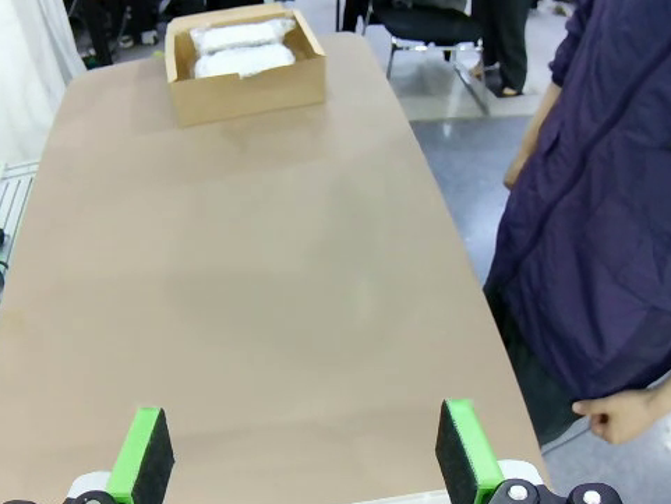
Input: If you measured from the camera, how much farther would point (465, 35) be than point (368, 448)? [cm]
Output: Around 160.8 centimetres.
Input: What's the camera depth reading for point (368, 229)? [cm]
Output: Around 63.3 centimetres.
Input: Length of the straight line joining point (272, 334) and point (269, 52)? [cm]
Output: Around 47.2 centimetres.
